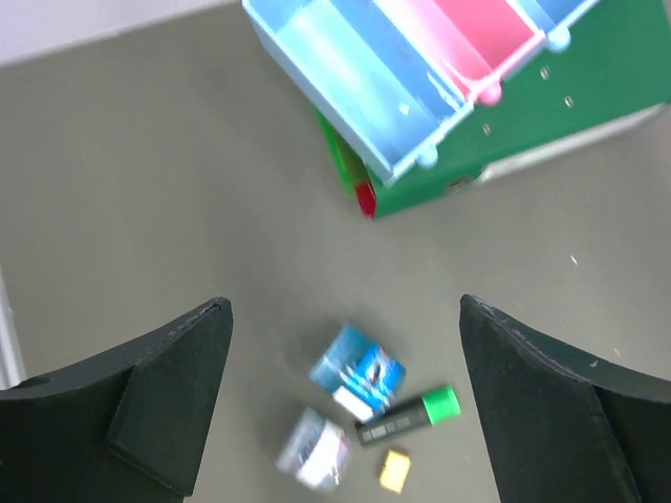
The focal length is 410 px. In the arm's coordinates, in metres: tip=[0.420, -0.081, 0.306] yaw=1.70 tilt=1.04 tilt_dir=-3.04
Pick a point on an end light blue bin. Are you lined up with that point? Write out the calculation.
End light blue bin: at (348, 58)
Spot straight below the gripper: (336, 314)
Error right in the image ≈ 0.009 m
Error up in the image ≈ 0.215 m
Image right, in the arm's axes = (cos(yaw), sin(yaw)) = (cos(1.70), sin(1.70)) = (-0.129, 0.992)
Image up, in the arm's axes = (-sin(yaw), cos(yaw)) = (-0.992, -0.129)
Move = error right × image right + error up × image up = 0.009 × (-0.129, 0.992) + 0.215 × (-0.992, -0.129) = (-0.214, -0.019) m
New position = tip + move = (0.420, -0.081) + (-0.214, -0.019) = (0.206, -0.100) m
Distance to move = √((-0.214)² + (-0.019)²) = 0.215 m
Lined up (within 0.02 m)? 0.215 ≥ 0.02, so no
